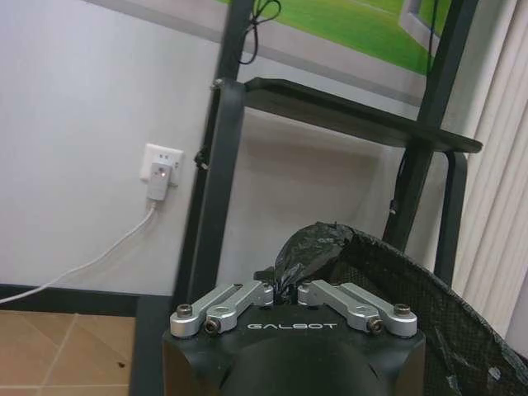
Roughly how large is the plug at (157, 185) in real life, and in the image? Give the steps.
Real size ~ 8.5 cm
Edges: (155, 199), (161, 163)
Size in pixels = sqrt((161 - 155)**2 + (199 - 163)**2) = 36 px
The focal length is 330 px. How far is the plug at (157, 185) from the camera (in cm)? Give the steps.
Distance from the camera = focal length * real size / size in pixels = 330 * 8.5 / 36 = 77.9 cm
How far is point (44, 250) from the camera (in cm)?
73.9
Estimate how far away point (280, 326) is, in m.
0.151
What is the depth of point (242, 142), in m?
0.804
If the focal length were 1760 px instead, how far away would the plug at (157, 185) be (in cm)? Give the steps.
Distance from the camera = focal length * real size / size in pixels = 1760 * 8.5 / 36 = 415.6 cm
